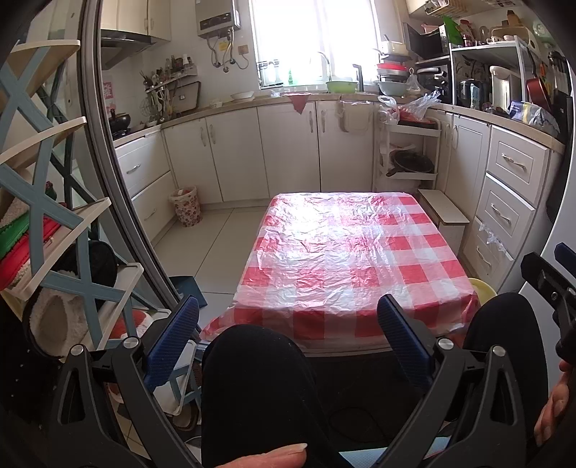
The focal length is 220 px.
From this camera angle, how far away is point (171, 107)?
153.3cm

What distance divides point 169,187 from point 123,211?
1166 millimetres

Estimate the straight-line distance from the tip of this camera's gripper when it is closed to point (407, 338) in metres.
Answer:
0.076

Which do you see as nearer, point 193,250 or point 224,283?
point 224,283

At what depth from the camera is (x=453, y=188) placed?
0.935m

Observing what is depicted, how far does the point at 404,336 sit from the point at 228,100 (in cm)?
199.9

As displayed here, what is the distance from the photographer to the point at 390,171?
1.113 m

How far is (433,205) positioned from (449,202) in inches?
5.18

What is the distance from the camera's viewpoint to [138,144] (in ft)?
3.573

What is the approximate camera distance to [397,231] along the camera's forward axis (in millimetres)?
533

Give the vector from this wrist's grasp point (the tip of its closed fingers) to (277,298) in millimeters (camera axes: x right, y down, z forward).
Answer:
(-17, 84, 261)

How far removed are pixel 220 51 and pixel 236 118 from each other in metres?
0.866

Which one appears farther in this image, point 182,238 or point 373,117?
point 182,238

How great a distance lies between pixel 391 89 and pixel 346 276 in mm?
1306

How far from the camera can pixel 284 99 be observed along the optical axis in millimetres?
1178

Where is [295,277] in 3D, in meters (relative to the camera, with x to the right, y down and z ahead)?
(0.018, 0.087, 0.437)

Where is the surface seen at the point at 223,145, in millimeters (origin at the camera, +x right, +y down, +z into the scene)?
(-428, -598, 1382)

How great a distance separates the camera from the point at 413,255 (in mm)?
447

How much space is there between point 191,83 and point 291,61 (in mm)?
900

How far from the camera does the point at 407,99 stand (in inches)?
41.13

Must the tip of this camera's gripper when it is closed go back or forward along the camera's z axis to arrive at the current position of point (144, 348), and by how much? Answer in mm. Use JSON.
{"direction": "back", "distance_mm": 67}

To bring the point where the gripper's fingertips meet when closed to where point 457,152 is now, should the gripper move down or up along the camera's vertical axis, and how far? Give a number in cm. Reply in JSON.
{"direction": "up", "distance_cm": 45.6}

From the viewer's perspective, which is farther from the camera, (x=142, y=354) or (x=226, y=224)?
(x=226, y=224)

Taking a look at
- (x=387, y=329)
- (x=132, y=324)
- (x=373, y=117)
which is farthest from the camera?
(x=373, y=117)

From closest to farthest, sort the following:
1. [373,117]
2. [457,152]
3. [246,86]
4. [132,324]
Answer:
[132,324] < [457,152] < [373,117] < [246,86]

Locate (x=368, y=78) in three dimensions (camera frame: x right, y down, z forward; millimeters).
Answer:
(671, -1274, 1399)

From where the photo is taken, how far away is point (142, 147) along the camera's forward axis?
1.134m
